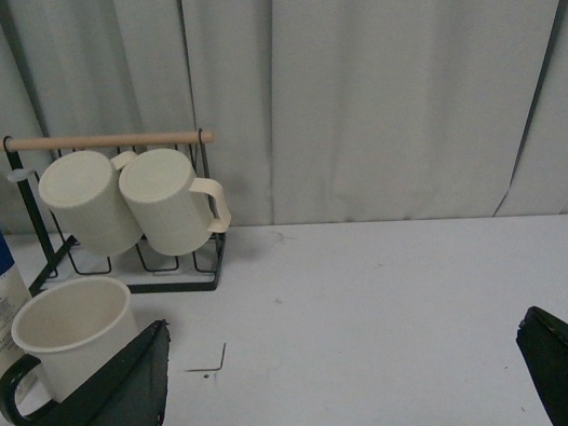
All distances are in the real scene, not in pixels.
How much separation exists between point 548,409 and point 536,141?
1.880ft

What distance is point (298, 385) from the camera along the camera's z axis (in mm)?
399

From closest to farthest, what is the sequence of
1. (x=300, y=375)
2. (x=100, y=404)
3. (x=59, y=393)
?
(x=100, y=404) < (x=59, y=393) < (x=300, y=375)

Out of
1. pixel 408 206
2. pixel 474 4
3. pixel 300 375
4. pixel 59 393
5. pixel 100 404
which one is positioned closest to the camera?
pixel 100 404

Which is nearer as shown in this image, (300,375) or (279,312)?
(300,375)

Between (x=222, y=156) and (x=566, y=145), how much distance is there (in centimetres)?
46.3

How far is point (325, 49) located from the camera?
0.498 meters

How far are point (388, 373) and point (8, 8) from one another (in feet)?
1.878

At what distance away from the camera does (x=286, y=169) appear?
595 mm

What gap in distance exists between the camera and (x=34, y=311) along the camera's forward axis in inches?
14.94

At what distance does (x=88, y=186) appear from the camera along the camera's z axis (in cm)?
43.3

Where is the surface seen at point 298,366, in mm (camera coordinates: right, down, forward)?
(14, 152, 420)

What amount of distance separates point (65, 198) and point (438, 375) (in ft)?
1.321

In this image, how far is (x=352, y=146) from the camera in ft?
1.895

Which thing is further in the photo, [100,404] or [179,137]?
[179,137]

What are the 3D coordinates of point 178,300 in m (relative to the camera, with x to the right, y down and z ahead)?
(-0.126, 0.105, 0.514)

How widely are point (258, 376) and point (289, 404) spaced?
4.4cm

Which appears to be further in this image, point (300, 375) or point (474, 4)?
point (474, 4)

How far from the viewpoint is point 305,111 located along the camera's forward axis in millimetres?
542

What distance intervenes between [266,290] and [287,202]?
0.157 metres

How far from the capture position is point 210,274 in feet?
1.810

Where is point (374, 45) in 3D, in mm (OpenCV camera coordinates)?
(105, -195, 504)

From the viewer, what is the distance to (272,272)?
0.558 metres
